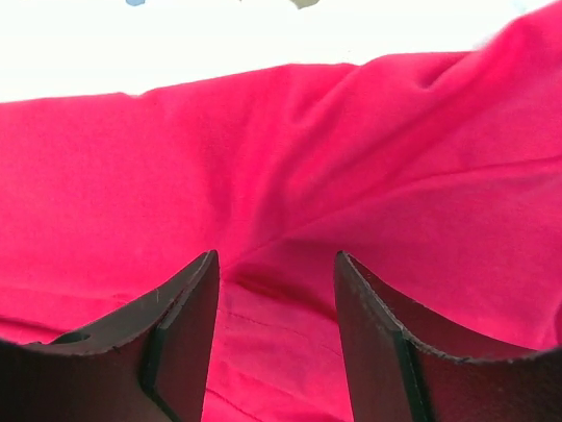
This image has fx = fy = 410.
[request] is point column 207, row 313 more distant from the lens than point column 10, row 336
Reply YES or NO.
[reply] NO
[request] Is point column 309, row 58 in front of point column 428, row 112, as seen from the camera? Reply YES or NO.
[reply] NO
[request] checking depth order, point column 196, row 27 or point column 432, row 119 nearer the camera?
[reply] point column 432, row 119
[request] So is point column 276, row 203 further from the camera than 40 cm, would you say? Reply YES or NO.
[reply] NO
